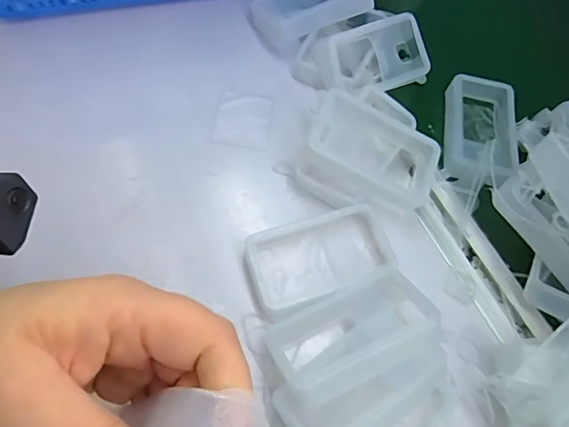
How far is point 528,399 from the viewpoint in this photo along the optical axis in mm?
249

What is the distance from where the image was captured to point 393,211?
334mm

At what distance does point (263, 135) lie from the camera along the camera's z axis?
35.6 cm

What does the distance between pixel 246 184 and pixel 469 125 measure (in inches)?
7.92

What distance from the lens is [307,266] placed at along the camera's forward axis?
1.042 feet

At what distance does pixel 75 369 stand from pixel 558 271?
0.307 metres

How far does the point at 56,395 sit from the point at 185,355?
3.8 centimetres

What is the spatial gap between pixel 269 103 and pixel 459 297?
205 mm

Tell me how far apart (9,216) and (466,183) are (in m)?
0.293

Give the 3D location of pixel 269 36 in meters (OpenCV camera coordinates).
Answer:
(-0.013, -0.152, 0.397)

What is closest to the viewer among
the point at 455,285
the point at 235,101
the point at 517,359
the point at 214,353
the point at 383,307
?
the point at 214,353

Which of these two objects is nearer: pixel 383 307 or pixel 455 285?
pixel 383 307

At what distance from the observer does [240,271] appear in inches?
12.24

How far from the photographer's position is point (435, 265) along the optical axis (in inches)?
12.76

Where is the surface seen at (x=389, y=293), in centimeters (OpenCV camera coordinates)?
(6.6, 5.1, 29.2)

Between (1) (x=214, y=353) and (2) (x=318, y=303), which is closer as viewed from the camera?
(1) (x=214, y=353)

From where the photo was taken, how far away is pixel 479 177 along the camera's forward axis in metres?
0.337

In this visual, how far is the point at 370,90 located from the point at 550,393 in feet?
0.739

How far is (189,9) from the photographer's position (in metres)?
0.412

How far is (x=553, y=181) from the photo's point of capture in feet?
0.933

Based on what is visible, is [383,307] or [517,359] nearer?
[517,359]

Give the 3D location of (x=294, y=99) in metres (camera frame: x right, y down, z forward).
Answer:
(0.008, -0.093, 0.374)

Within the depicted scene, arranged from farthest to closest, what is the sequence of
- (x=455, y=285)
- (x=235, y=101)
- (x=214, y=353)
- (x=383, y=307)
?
(x=235, y=101) → (x=455, y=285) → (x=383, y=307) → (x=214, y=353)
